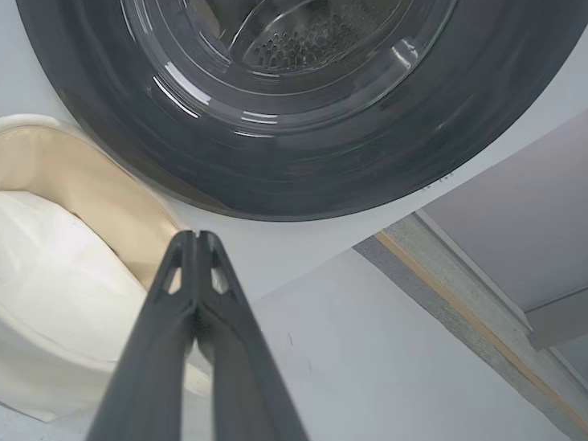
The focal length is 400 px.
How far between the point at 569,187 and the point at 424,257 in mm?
648

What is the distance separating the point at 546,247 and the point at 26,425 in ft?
6.51

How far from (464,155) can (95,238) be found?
0.43 m

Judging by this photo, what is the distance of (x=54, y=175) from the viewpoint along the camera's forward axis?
0.44 metres

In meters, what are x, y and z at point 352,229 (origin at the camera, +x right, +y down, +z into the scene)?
(0.072, 0.011, 0.526)

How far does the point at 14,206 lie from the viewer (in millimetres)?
411

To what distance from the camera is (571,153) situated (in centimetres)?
158.1

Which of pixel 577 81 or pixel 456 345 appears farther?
pixel 456 345

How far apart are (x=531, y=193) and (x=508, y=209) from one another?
0.10 metres

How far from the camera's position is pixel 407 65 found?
14.85 inches

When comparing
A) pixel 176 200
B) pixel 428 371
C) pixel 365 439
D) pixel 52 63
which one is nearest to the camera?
pixel 52 63

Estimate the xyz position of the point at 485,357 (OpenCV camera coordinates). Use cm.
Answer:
(73.5, 53.0, 174.1)

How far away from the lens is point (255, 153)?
42.7 centimetres

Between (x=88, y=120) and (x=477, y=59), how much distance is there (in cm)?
36.3

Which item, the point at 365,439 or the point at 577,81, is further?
the point at 365,439

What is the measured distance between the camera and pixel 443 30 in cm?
35.4

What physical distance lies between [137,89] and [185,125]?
62mm

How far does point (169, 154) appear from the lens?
41.0 cm

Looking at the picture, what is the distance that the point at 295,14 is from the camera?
1.258ft

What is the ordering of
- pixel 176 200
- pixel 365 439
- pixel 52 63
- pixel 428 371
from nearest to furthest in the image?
pixel 52 63
pixel 176 200
pixel 365 439
pixel 428 371

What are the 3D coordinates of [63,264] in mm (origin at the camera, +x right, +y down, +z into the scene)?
(-274, 55, 438)

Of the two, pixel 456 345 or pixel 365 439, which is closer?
pixel 365 439

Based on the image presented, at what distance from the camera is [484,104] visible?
0.38 m
